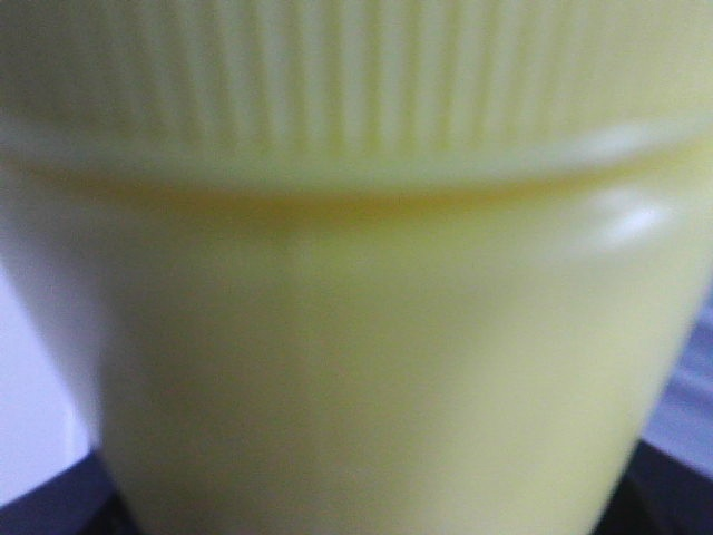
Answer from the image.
(1) Am I right that the point at (x=506, y=70) is closer to the camera than the point at (x=203, y=290), or not?
Solution: no
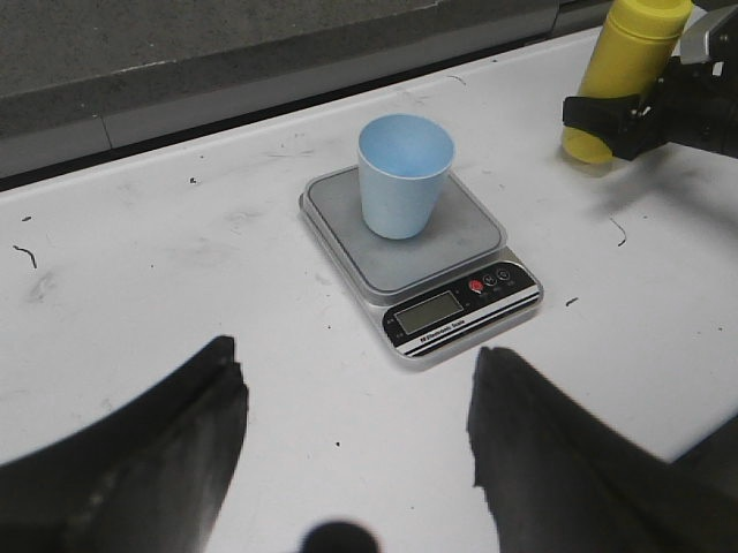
(2) Am I right that the point at (x=31, y=470) is closer to the camera than the point at (x=307, y=313), or not?
Solution: yes
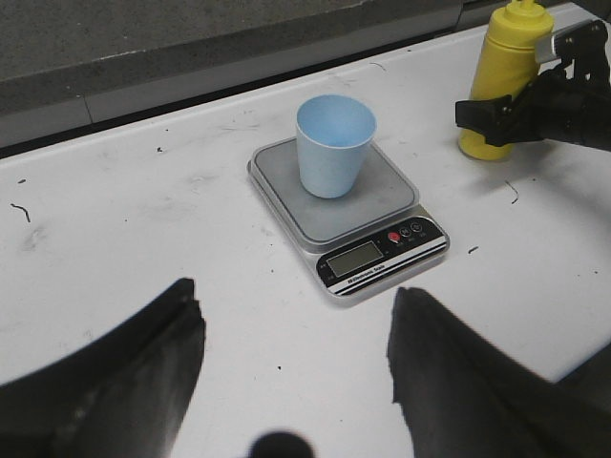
(3) Am I right that the point at (x=433, y=442) is closer to the camera than the point at (x=81, y=388), or not?
Solution: no
